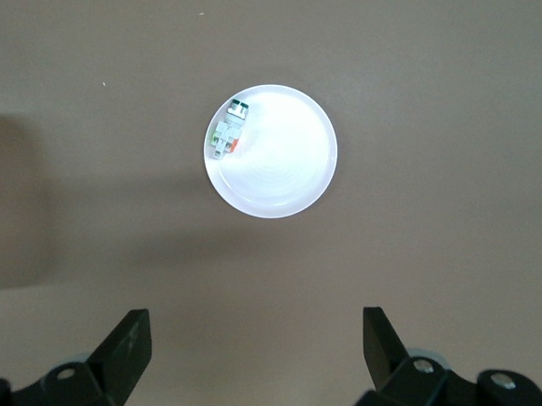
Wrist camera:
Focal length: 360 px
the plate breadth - 18.4 centimeters.
